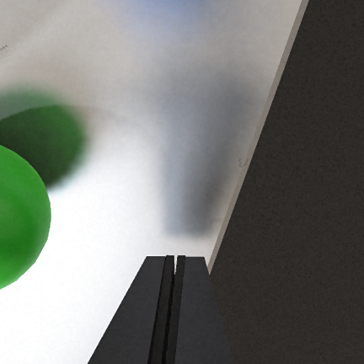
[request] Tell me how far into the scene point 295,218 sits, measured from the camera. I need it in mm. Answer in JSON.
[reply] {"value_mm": 1157}
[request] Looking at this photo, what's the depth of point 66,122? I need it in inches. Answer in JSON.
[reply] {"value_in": 5.2}
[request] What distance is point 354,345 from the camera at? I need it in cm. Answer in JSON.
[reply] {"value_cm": 135.6}
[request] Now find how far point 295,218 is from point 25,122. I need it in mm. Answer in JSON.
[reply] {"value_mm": 1079}
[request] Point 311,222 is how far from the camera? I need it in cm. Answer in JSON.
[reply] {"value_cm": 115.8}
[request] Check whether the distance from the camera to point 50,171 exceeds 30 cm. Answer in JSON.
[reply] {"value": false}
